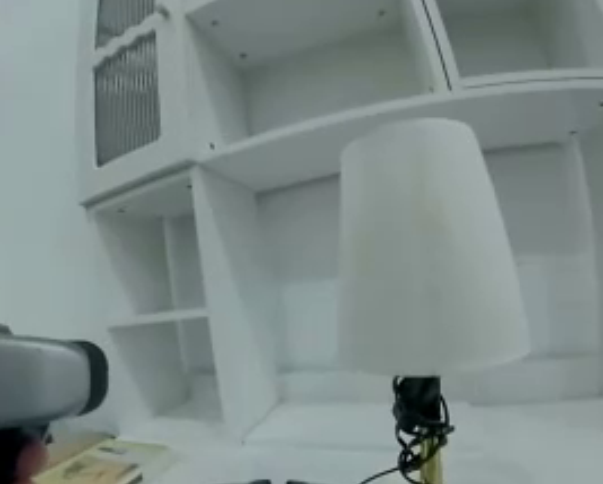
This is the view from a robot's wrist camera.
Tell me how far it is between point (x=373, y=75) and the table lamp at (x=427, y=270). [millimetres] 670 mm.
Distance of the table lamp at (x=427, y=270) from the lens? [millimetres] 216 mm.
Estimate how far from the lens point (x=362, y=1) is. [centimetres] 66.3 cm.
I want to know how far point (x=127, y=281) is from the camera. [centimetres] 70.7 cm.
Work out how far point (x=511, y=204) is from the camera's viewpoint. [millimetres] 655 mm.
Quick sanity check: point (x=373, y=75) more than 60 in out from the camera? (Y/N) N.
